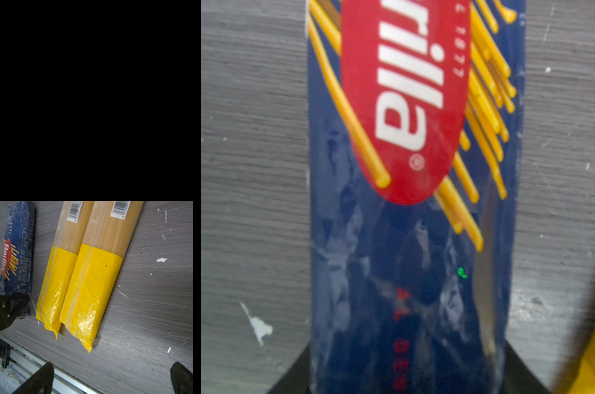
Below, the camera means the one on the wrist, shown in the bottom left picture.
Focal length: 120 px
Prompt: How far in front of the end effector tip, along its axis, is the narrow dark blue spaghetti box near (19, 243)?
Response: Approx. 25.7cm

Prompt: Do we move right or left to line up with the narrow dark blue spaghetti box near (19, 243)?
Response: Left

